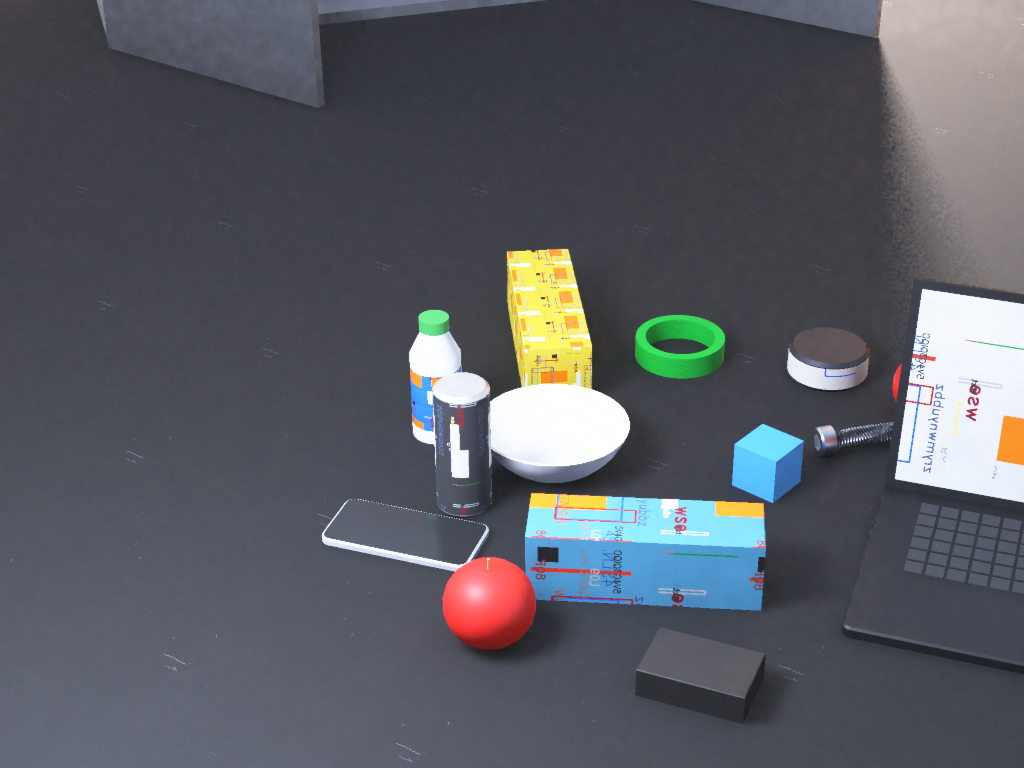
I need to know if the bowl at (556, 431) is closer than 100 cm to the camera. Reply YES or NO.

NO

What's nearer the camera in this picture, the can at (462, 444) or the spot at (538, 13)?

can at (462, 444)

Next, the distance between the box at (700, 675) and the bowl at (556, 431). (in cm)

42

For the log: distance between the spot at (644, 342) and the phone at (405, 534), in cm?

41

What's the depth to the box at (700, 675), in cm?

145

